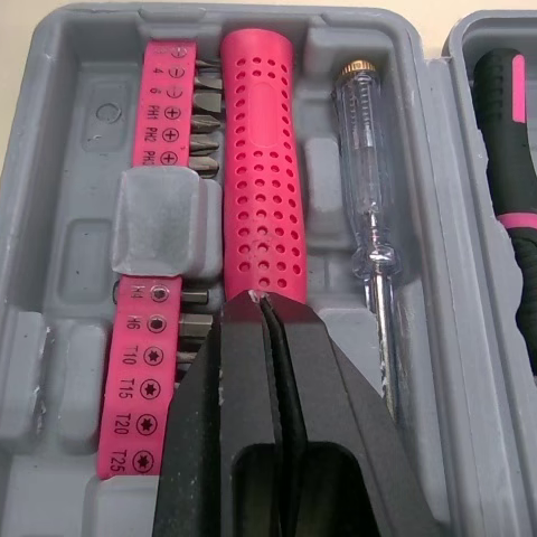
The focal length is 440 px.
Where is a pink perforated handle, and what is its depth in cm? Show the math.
Pixel: (258, 189)
Endpoints: (225, 166), (298, 165)
Size in the image = √((298 − 225)² + (166 − 165)²) = 73 px
True size ≈ 2.0 cm
Depth = focal length × true size ÷ size in the image = 440 × 2.0 ÷ 73 = 12.1 cm
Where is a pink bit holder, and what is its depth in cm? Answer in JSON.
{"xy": [159, 113], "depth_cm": 12.8}
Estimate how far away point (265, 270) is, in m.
0.11
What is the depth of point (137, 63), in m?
0.14
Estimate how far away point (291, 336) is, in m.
0.08
